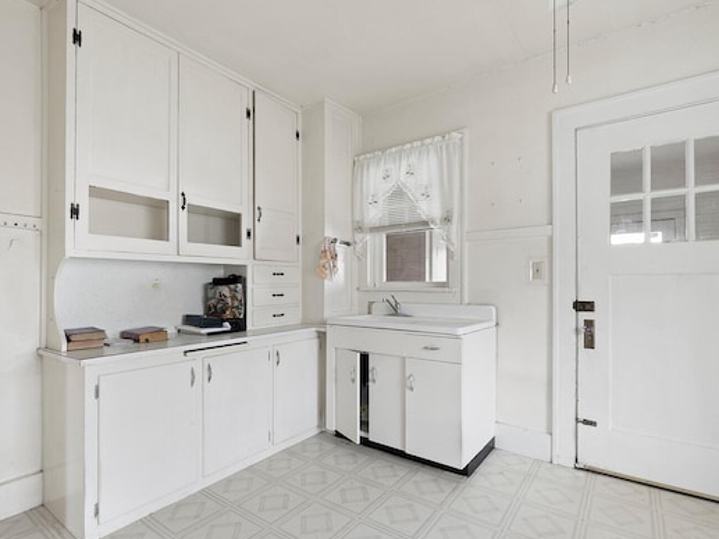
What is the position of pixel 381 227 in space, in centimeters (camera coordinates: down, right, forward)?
(-35, 19, 321)

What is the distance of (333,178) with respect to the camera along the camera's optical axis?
3.19 meters

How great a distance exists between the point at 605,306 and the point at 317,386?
6.90ft

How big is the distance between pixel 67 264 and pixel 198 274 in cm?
81

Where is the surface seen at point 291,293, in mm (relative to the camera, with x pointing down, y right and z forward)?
(202, -550, 3159)

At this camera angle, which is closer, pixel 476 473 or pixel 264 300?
pixel 476 473

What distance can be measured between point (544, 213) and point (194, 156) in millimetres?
2287

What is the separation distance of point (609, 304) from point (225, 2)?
274 centimetres

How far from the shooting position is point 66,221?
1.98 metres

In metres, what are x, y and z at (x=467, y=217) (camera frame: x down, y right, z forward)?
(-0.38, 0.79, 2.76)

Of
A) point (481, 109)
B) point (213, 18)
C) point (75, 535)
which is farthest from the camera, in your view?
point (481, 109)

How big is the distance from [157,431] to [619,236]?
2795 mm

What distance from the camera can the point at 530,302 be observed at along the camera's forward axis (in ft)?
8.16

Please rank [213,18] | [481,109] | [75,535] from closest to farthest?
[75,535]
[213,18]
[481,109]

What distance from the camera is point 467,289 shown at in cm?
275

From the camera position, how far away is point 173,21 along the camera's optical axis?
7.38ft

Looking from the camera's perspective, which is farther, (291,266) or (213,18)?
(291,266)

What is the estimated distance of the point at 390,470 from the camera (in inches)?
93.5

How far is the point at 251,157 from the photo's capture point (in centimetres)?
287

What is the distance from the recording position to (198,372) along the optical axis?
7.24ft

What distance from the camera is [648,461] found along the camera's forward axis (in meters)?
2.07

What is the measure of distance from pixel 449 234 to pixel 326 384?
4.86 feet

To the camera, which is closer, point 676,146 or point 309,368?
point 676,146
